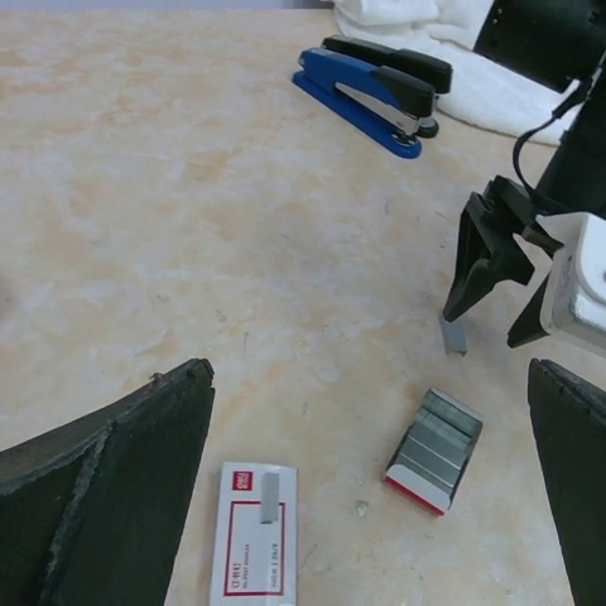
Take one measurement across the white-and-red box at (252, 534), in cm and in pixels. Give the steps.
True size ≈ 3.7 cm
Opposite edges: (216, 534), (296, 534)
Size in pixels = 296 - 216 = 80 px
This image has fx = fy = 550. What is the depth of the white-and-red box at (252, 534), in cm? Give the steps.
Distance from the camera = focal length * true size / size in pixels = 550 * 3.7 / 80 = 25.4 cm
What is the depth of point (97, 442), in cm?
8.8
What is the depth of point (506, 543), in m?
0.305
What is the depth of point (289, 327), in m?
0.356
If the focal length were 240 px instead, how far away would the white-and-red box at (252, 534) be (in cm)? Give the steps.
Distance from the camera = focal length * true size / size in pixels = 240 * 3.7 / 80 = 11.1 cm
